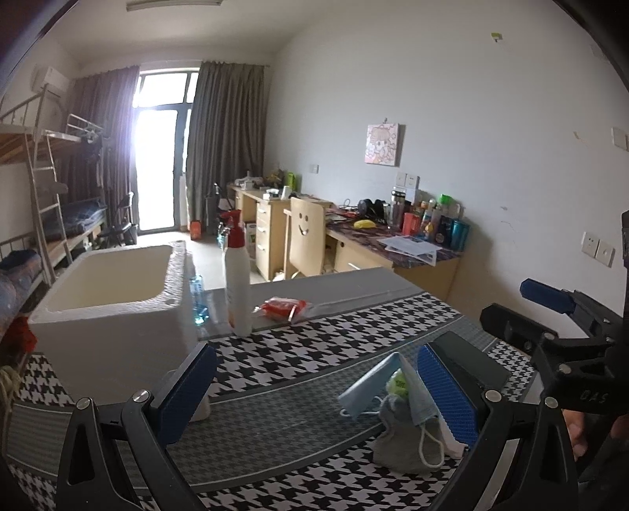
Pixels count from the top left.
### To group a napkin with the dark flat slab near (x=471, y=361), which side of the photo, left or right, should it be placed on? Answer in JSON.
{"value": "right"}

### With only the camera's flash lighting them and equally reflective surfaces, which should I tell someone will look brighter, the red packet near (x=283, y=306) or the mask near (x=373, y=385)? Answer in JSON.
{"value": "the mask"}

